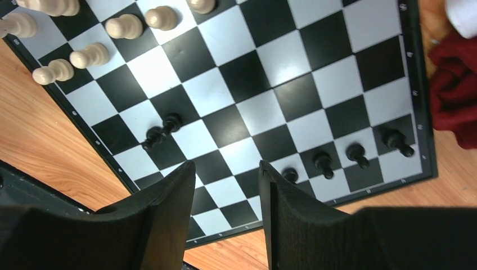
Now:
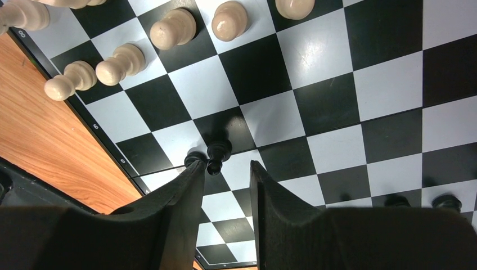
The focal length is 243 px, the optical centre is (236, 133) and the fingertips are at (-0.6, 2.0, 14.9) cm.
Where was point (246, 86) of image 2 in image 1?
[184, 68]
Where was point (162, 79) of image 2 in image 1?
[122, 68]
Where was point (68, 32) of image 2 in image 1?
[51, 37]
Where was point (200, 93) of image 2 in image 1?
[152, 77]
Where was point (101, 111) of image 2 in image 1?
[78, 99]
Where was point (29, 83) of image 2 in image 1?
[20, 85]
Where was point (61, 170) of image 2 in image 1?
[46, 163]
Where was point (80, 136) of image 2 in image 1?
[63, 128]
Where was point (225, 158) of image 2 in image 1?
[175, 128]
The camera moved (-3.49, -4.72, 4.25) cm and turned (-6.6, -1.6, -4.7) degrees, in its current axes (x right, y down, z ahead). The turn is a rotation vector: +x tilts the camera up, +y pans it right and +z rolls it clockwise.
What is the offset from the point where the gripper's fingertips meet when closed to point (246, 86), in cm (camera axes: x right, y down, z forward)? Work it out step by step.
Same point in image 1: (184, 68)
Lens distortion: small
Without the rotation = (184, 68) rotated by (6.6, 1.6, 4.7) degrees = (196, 33)
Parallax in y = 33 - 86 = -53 px
Pixels from centre = 33 - 133 = -100 px
Depth = (focal length * move down - pixels from centre * move ahead) / parallax = (243 * (-4.72) - (-100) * 4.25) / (-53) = (-1146.96 - (-425)) / (-53) = -721.96 / (-53) = 13.6 cm
Right of the camera = (x - centre x) * depth / focal length = (246 - 236) * 13.6 / 243 = 0.6 cm
Down from the camera = (y - centre y) * depth / focal length = (86 - 133) * 13.6 / 243 = -2.6 cm
Offset = (right, down, depth) - fingertips = (0.6, -2.6, 13.6) - (-0.6, 2.0, 14.9) = (1.2, -4.6, -1.3) cm
Would closing now pinch that exact spot? no
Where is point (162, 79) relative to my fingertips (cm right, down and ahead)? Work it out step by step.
Same point in image 1: (122, 68)
Lens distortion: small
Without the rotation = (122, 68) rotated by (6.6, 1.6, 4.7) degrees = (133, 29)
Parallax in y = 29 - 79 = -50 px
Pixels from centre = 29 - 133 = -104 px
Depth = (focal length * move down - pixels from centre * move ahead) / parallax = (243 * (-4.72) - (-104) * 4.25) / (-50) = (-1146.96 - (-442)) / (-50) = -704.96 / (-50) = 14.1 cm
Right of the camera = (x - centre x) * depth / focal length = (162 - 236) * 14.1 / 243 = -4.3 cm
Down from the camera = (y - centre y) * depth / focal length = (79 - 133) * 14.1 / 243 = -3.1 cm
Offset = (right, down, depth) - fingertips = (-4.3, -3.1, 14.1) - (-0.6, 2.0, 14.9) = (-3.7, -5.1, -0.8) cm
Would closing now pinch that exact spot? no
